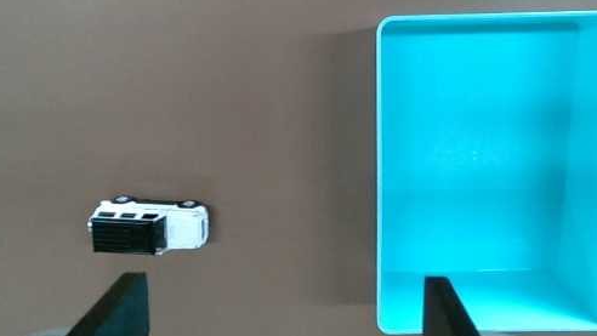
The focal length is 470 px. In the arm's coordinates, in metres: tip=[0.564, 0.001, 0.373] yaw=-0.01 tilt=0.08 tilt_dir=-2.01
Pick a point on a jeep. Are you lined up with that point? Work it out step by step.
Jeep: at (152, 227)
Spot straight below the gripper: (318, 106)
Error right in the picture ≈ -0.182 m
Error up in the picture ≈ -0.126 m
Picture right, in the arm's axes = (cos(yaw), sin(yaw)) = (cos(-0.01), sin(-0.01)) = (1.000, -0.010)
Picture up, in the arm's axes = (-sin(yaw), cos(yaw)) = (0.010, 1.000)
Move = error right × picture right + error up × picture up = -0.182 × (1.000, -0.010) + (-0.126) × (0.010, 1.000) = (-0.183, -0.124) m
Target = tip + move = (0.564, 0.001) + (-0.183, -0.124) = (0.381, -0.123) m
Length of the move = √((-0.183)² + (-0.124)²) = 0.221 m
Lined up (within 0.02 m)? 0.221 ≥ 0.02, so no
